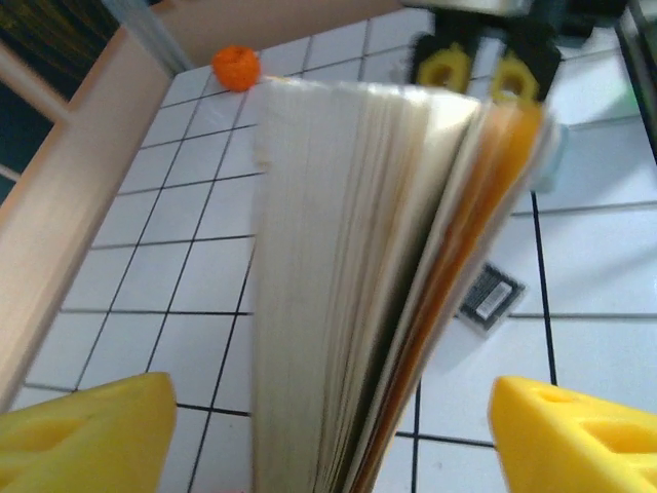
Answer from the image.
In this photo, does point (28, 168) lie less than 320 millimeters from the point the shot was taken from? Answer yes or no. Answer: no
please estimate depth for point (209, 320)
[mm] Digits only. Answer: 452
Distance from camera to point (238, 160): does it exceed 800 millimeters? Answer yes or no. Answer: no
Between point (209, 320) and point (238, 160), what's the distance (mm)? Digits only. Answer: 242
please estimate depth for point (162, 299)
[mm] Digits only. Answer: 497
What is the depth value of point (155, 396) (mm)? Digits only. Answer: 85
